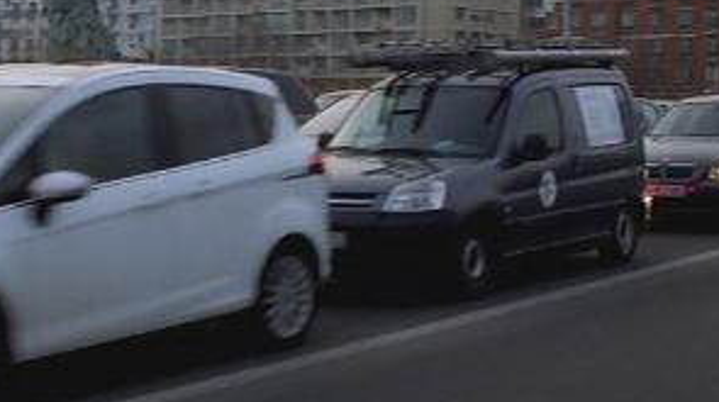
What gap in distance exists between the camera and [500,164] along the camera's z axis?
36.9 feet

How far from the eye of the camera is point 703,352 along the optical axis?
8826mm

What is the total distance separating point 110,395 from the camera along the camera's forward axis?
23.9 feet

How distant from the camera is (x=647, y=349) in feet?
29.2

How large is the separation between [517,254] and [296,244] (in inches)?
122

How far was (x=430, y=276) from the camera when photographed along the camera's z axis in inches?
419

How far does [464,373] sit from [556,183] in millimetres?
4093

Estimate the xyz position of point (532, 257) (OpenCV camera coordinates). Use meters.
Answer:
(1.32, 0.43, 11.74)

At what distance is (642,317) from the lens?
1013 centimetres

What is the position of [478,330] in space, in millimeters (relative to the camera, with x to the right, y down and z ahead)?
(738, 804, 9554)

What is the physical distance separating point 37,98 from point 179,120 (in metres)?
0.93

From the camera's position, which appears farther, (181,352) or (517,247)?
(517,247)

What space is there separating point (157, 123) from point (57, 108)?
2.44ft

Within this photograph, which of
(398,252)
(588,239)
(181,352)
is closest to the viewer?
(181,352)

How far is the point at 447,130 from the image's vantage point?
456 inches

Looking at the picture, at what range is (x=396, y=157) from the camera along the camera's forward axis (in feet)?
37.2

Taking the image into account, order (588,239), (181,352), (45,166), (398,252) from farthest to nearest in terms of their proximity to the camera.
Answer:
(588,239)
(398,252)
(181,352)
(45,166)

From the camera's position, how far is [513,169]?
1136 cm

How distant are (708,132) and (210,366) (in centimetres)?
1059

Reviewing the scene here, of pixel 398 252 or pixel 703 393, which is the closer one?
pixel 703 393

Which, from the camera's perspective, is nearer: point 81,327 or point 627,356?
point 81,327

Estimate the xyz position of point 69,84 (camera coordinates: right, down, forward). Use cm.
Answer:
(-142, -57, 728)

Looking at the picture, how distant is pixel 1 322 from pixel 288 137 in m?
2.57
